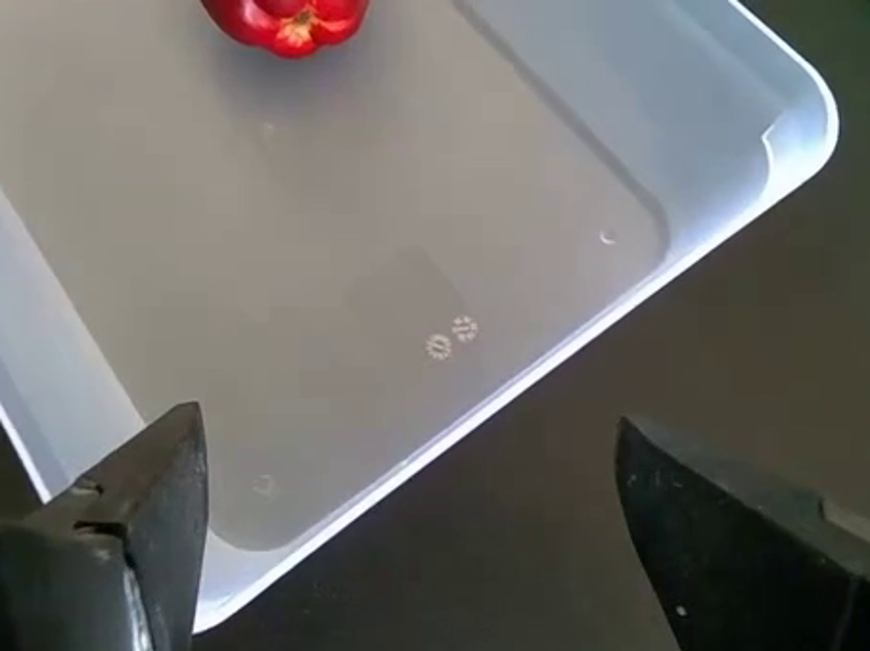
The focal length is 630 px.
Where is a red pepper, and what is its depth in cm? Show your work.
Pixel: (290, 27)
Opposite edges: (223, 29), (357, 29)
Apparent size = 357 - 223 = 134 px
True size ≈ 4.4 cm
Distance from the camera = focal length * true size / apparent size = 630 * 4.4 / 134 = 20.7 cm
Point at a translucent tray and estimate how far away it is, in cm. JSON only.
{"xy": [317, 242], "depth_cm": 21.4}
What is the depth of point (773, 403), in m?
0.194
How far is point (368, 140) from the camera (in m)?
0.223
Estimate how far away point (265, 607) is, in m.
0.183
